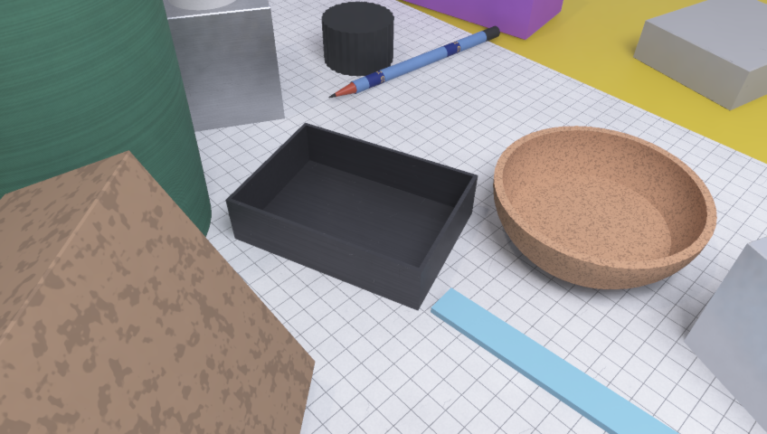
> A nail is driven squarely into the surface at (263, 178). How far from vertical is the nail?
About 90 degrees.
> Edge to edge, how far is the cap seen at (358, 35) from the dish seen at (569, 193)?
About 12.9 cm.
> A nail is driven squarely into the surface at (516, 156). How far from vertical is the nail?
About 82 degrees.
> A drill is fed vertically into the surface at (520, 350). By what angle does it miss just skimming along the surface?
About 90 degrees.
